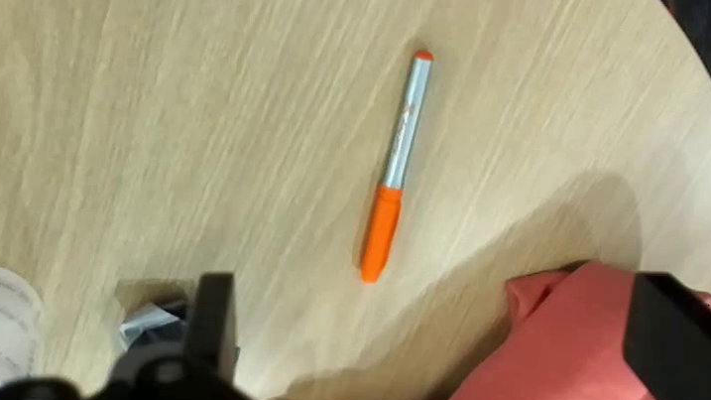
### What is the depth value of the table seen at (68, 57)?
about 34.0 centimeters

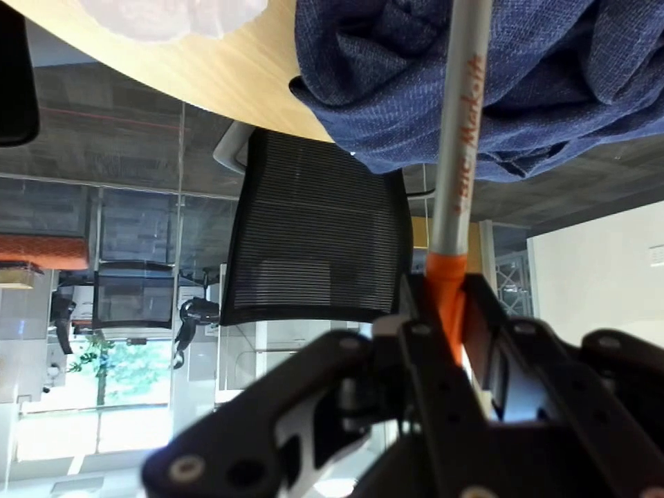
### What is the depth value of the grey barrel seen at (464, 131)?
about 14.9 centimeters

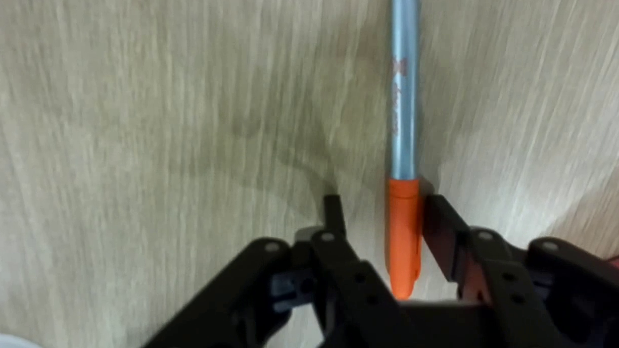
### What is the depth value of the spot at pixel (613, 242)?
about 17.7 centimeters

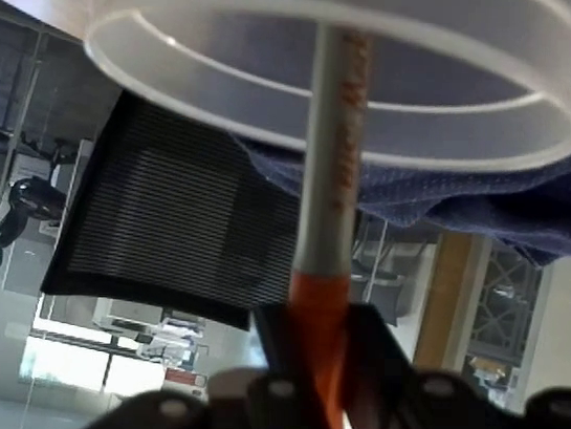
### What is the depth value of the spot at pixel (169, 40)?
about 17.8 centimeters

